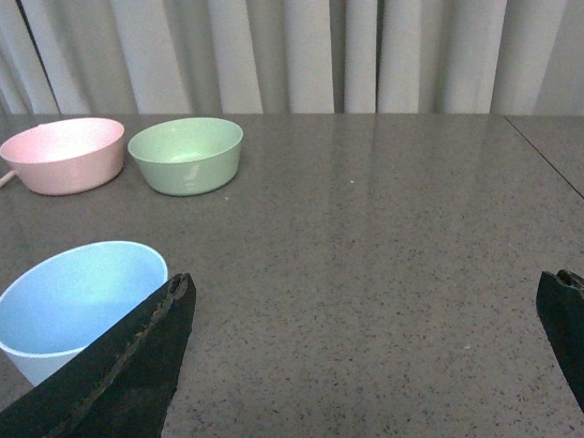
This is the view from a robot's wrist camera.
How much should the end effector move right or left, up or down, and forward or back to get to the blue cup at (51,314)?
left by 0.155 meters, down by 0.107 meters, forward by 0.089 meters
